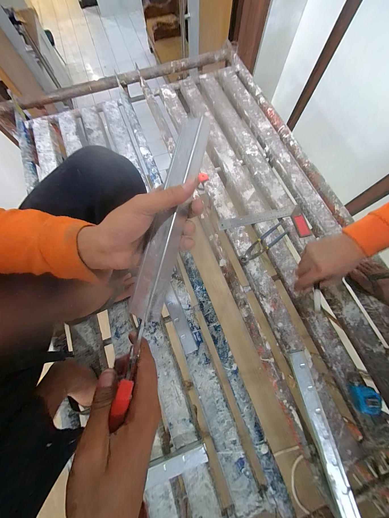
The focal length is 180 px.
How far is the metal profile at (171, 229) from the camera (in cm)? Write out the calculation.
Edge pixels: (199, 117), (141, 320)
True size ≈ 24.0 cm
Apparent size = √((199 - 141)² + (320 - 117)²) = 211 px
Depth = focal length · true size / apparent size = 180 · 24.0 / 211 = 20.5 cm
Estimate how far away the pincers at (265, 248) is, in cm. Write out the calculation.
Edge pixels: (239, 261), (283, 221)
True size ≈ 19.9 cm
Apparent size = √((283 - 239)² + (261 - 221)²) = 59 px
Depth = focal length · true size / apparent size = 180 · 19.9 / 59 = 60.7 cm
